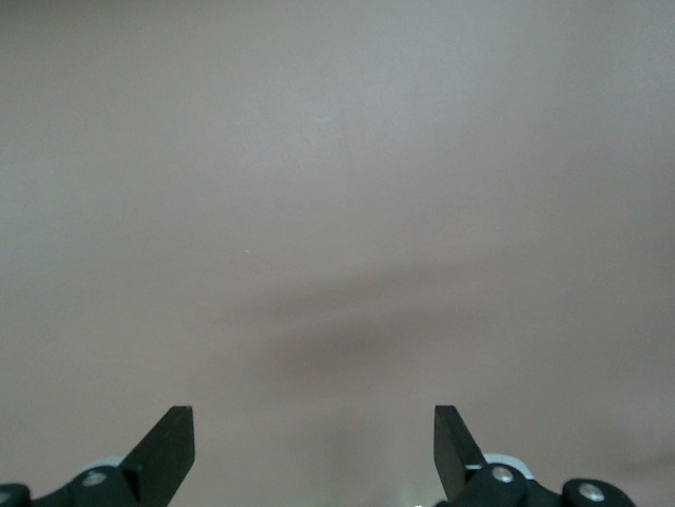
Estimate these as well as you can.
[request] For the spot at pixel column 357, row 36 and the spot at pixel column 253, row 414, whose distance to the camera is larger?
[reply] the spot at pixel column 253, row 414
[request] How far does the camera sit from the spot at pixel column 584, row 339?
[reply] 0.608 m
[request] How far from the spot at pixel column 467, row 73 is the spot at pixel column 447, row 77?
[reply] 0.027 m
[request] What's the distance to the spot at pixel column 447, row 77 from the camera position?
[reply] 0.545 m
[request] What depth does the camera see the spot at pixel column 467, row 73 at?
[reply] 0.544 m
